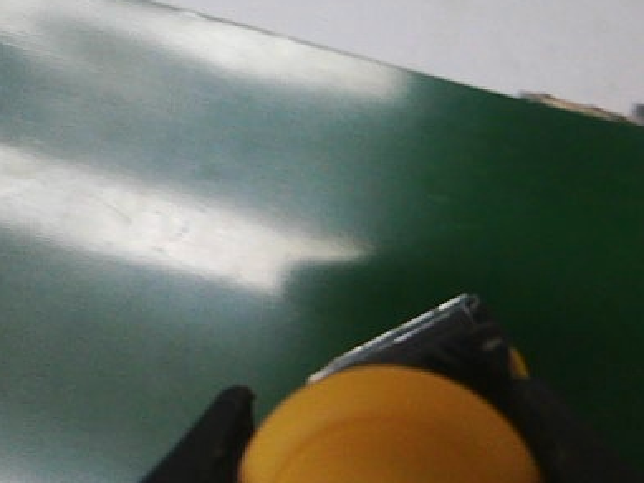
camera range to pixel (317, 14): 31 centimetres
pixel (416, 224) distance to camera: 23 centimetres
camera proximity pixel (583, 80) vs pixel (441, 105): pixel (441, 105)
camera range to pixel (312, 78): 24 centimetres
